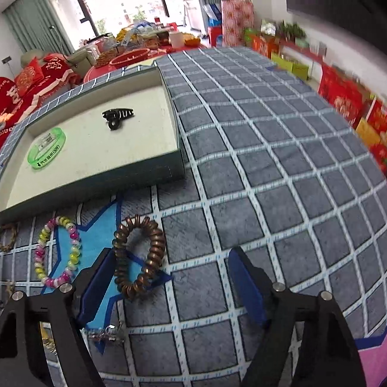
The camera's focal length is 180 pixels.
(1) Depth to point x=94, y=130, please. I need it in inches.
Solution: 8.4
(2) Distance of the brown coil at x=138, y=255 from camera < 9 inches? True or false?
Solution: true
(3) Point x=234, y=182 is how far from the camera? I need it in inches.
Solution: 6.0
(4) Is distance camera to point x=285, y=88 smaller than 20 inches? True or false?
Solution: true
